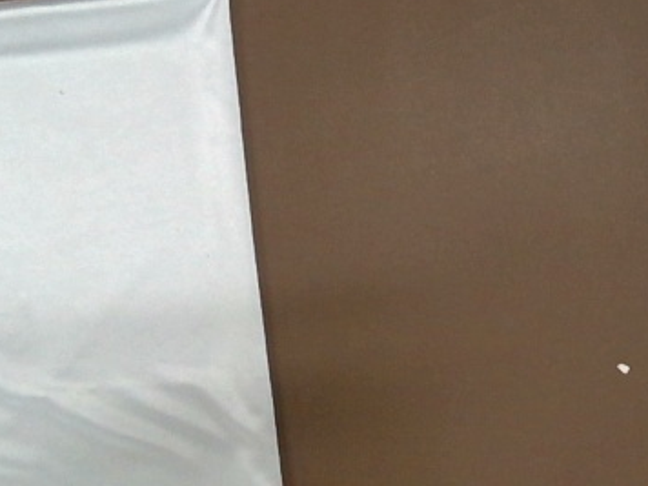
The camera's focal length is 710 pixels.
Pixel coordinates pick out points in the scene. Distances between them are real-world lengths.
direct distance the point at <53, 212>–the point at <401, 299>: 30 centimetres.
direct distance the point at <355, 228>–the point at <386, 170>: 6 centimetres.
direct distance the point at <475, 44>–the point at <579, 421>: 33 centimetres.
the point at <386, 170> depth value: 59 centimetres.
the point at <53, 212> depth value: 62 centimetres.
